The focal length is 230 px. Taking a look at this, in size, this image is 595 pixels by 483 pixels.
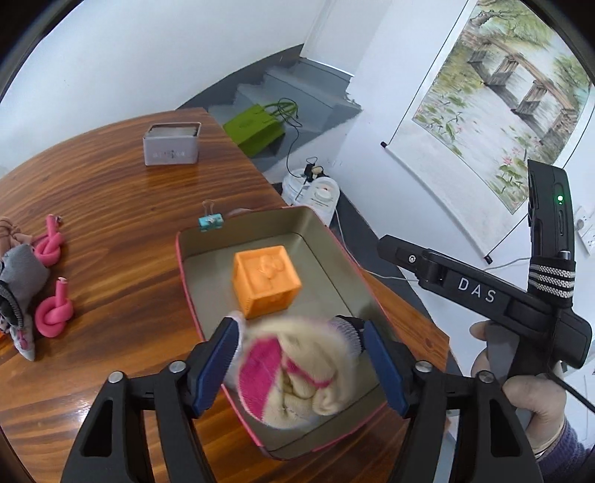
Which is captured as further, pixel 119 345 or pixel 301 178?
pixel 301 178

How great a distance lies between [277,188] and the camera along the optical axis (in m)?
1.339

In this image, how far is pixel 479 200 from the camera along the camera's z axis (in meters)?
0.720

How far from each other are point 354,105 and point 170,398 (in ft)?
4.799

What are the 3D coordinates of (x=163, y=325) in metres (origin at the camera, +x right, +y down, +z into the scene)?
(-0.147, 0.069, 0.207)

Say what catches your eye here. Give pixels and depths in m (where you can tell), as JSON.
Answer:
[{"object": "tin", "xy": [345, 256], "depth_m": 0.264}, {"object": "wooden table", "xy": [111, 207], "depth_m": 0.262}, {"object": "rolled cream-and-pink sock", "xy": [297, 371]}]

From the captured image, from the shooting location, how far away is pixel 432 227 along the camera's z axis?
0.954 metres

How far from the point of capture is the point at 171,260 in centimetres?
25.4

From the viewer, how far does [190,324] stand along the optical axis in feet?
0.718

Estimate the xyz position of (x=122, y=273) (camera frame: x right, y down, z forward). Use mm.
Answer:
(-220, 15, 219)

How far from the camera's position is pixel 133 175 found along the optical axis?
314 millimetres

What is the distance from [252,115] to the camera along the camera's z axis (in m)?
1.040

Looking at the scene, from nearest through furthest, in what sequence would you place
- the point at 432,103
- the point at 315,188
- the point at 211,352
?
1. the point at 211,352
2. the point at 315,188
3. the point at 432,103

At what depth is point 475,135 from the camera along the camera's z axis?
637mm

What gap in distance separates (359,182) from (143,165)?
3.871 feet

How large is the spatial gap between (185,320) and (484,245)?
105.6cm

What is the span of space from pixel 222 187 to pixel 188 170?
0.084 metres

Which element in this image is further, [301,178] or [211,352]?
[301,178]
